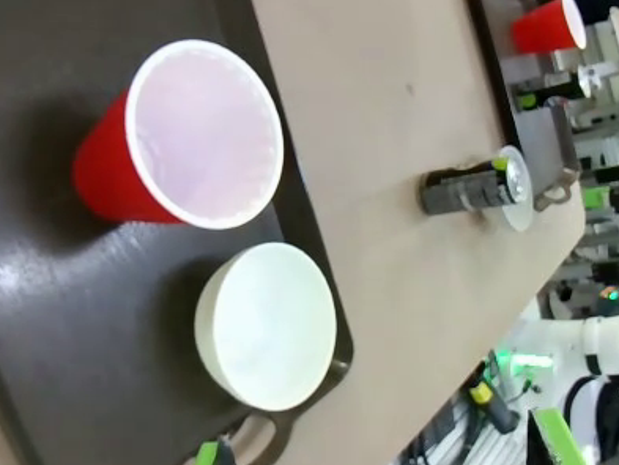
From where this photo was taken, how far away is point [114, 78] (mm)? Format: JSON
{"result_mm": 362}
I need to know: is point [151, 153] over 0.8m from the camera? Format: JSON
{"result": false}
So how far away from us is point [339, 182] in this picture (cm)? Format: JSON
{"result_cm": 52.8}
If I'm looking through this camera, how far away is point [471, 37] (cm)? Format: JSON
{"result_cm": 78.9}
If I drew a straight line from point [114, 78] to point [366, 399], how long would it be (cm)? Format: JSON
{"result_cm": 35.7}
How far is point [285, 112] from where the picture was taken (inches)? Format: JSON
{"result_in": 19.0}
